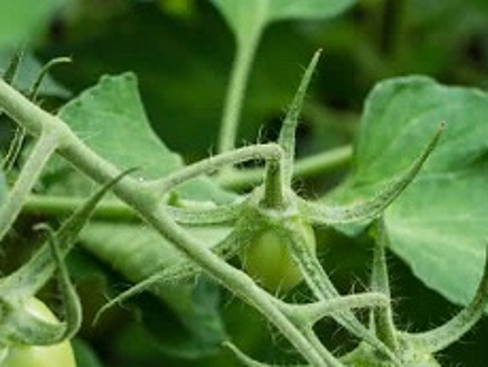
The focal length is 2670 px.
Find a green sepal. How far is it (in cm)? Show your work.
Location: (47, 251)
Opposite edges: (5, 300), (126, 170)
Apparent size = √((126 - 5)² + (300 - 170)²) = 178 px
Physical size ≈ 2.9 cm
Distance = focal length · physical size / apparent size = 2670 · 2.9 / 178 = 43.5 cm
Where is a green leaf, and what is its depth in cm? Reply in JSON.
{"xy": [484, 191], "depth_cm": 56.8}
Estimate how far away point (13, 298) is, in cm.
43.9
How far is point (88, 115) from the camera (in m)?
0.534
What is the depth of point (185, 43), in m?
0.729
